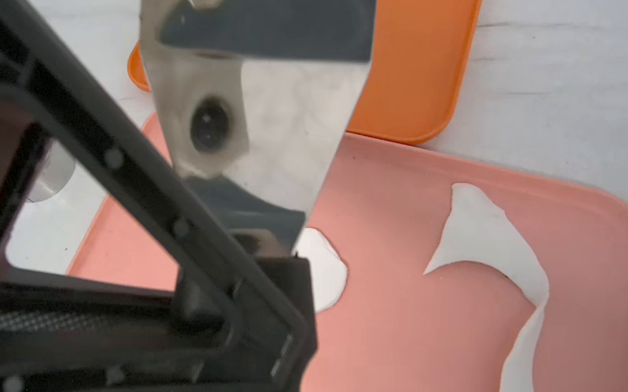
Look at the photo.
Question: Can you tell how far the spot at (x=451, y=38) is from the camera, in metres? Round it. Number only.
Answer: 0.41

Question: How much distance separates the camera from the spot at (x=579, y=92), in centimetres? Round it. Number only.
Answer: 38

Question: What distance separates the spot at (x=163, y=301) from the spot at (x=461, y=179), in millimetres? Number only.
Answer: 298

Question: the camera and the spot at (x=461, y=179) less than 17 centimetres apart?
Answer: Nope

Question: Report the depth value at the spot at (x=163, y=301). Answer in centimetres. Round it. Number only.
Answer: 8

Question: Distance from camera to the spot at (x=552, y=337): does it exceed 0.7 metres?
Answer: Nope

